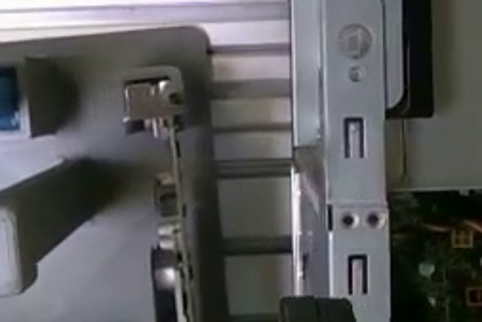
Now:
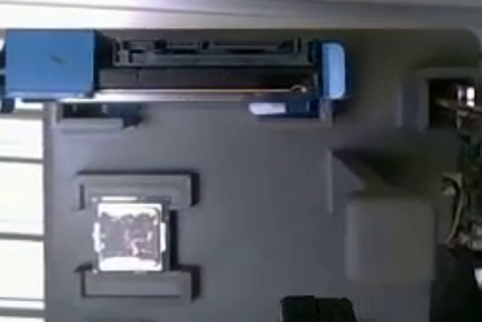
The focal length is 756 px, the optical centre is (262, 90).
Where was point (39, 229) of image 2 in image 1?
out of view
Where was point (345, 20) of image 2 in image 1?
[66, 27]
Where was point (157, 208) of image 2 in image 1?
out of view
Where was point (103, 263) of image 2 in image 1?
out of view
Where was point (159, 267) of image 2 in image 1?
out of view
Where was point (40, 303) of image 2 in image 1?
out of view
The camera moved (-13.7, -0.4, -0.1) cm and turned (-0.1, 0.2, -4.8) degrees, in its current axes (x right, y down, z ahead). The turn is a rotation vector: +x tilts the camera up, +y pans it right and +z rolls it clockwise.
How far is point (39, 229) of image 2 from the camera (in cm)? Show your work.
Match in image 1: out of view, so can't triangulate
Depth ≈ 37.9 cm
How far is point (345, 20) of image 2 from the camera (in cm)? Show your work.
Match in image 1: (66, 27)
Lens distortion: small
Corrected for the turn = (66, 27) rotated by (0.1, -0.2, 4.8) degrees = (69, 9)
Parallax in x = 69 - 345 = -276 px
Pixels from centre = 69 - 262 = -193 px
Depth = (focal length × move right - pixels from centre × move ahead) / parallax = (756 × (-13.7) - (-193) × (-0.1)) / (-276) = (-10357.2 - 19.3) / (-276) = -10376.5 / (-276) = 37.6 cm
